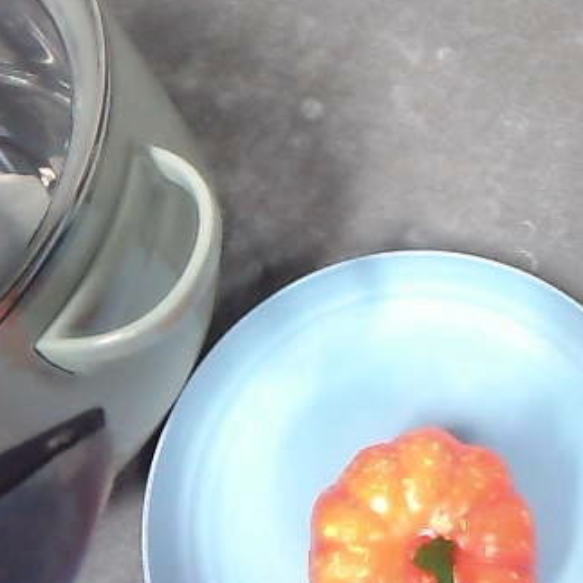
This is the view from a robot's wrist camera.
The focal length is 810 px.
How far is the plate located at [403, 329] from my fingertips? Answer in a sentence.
From the fingertips, the distance to the plate located at [403, 329] comes to 0.216 metres.
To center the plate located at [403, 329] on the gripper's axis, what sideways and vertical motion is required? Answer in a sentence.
The in-plane displacement from the gripper axis to the plate located at [403, 329] amounts to 0.002 metres right and 0.076 metres down.
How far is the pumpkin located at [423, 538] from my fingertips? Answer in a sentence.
From the fingertips, the distance to the pumpkin located at [423, 538] comes to 0.142 metres.
